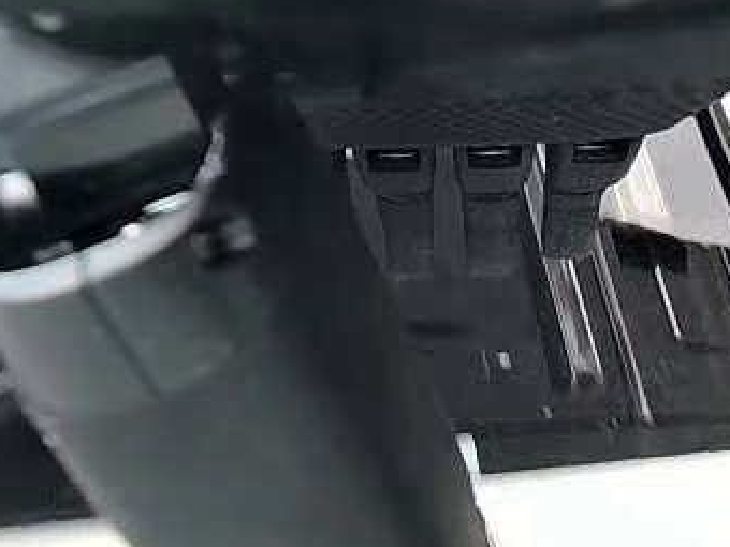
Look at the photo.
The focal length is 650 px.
the surface at (x=655, y=526) to the surface at (x=383, y=335) dist: 29 cm.
range the surface at (x=668, y=187) to the surface at (x=509, y=425): 24 cm.
lens-to-surface at (x=668, y=187) distance: 42 cm.
lens-to-surface at (x=361, y=305) distance: 6 cm.
depth of the surface at (x=578, y=423): 29 cm.
